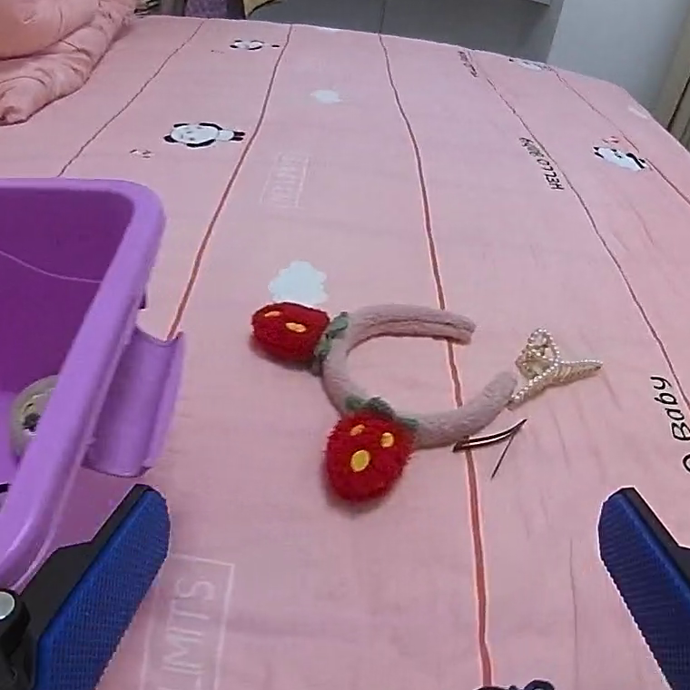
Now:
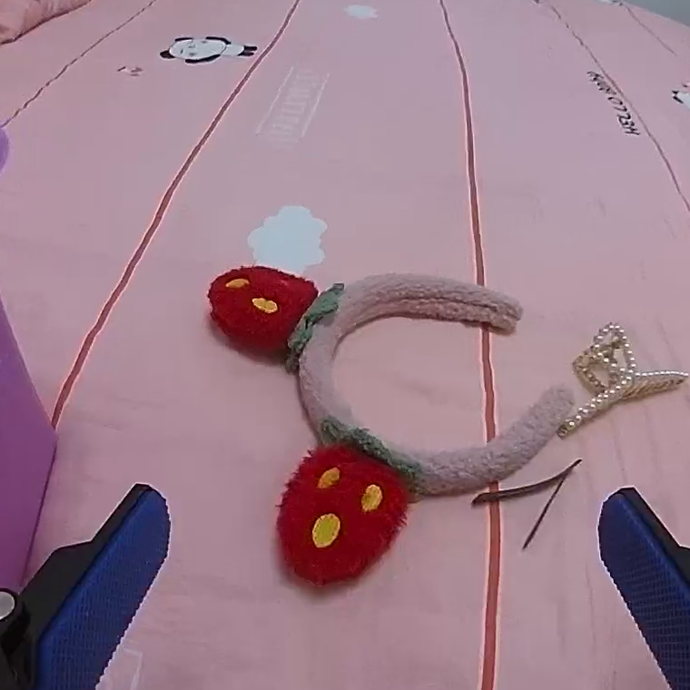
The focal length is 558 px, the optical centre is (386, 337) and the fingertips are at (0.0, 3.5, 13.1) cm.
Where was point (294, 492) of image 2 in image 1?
[335, 439]
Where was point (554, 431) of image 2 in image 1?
[504, 403]
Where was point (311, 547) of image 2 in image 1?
[351, 473]
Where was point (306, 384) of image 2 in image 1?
[331, 378]
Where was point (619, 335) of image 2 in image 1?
[547, 337]
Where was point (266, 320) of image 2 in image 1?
[298, 337]
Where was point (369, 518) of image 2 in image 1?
[388, 452]
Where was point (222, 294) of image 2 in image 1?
[263, 321]
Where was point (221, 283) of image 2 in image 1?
[261, 314]
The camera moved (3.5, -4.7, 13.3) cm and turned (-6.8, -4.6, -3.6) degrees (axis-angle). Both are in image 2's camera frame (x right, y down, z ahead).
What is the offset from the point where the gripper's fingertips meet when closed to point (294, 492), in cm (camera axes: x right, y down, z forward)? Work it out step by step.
Match in image 1: (335, 439)
Lens distortion: small
Corrected for the turn = (335, 439) rotated by (6.8, 4.6, 3.6) degrees = (376, 369)
Parallax in y = 369 - 492 = -123 px
Pixels from centre = 369 - 337 = 32 px
Depth = (focal length * move down - pixels from centre * move ahead) / parallax = (558 * (-4.7) - 32 * 13.3) / (-123) = (-2622.6 - 425.6) / (-123) = -3048.2 / (-123) = 24.8 cm
Right of the camera ~ -4.2 cm
Down from the camera ~ 7.1 cm
Offset = (right, down, depth) - fingertips = (-4.2, 7.1, 24.8) - (0.0, 3.5, 13.1) = (-4.2, 3.6, 11.7) cm
Between the fingers? no
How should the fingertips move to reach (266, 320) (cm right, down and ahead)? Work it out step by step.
Match in image 1: (298, 337)
Lens distortion: small
Corrected for the turn = (298, 337) rotated by (6.8, 4.6, 3.6) degrees = (345, 267)
Parallax in x = 345 - 266 = 79 px
Pixels from centre = 345 - 386 = -41 px
Depth = (focal length * move right - pixels from centre * move ahead) / parallax = (558 * 3.5 - (-41) * 13.3) / 79 = (1953 - (-545.3)) / 79 = 2498.3 / 79 = 31.6 cm
Right of the camera = (x - centre x) * depth / focal length = (266 - 386) * 31.6 / 558 = -6.8 cm
Down from the camera = (y - centre y) * depth / focal length = (320 - 337) * 31.6 / 558 = -1.0 cm
Offset = (right, down, depth) - fingertips = (-6.8, -1.0, 31.6) - (0.0, 3.5, 13.1) = (-6.8, -4.5, 18.5) cm
Between the fingers? no
